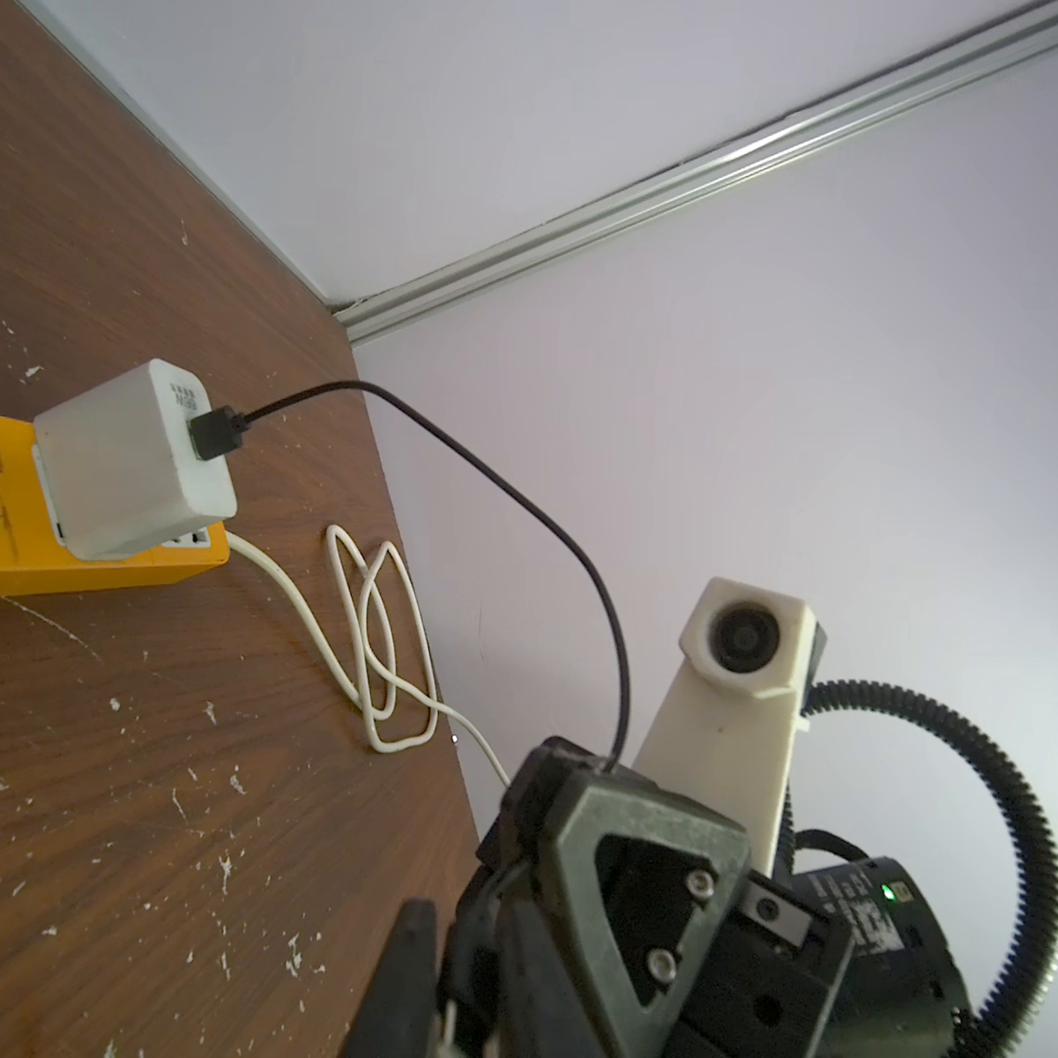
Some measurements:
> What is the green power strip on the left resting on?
It's orange-yellow, and rests on a wooden-looking surface.
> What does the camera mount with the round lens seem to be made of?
It seems to be made of off-white plastic.
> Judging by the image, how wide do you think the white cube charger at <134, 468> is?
5.4 cm
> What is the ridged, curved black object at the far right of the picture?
It is a corrugated tube, likely a sleeve for cables.
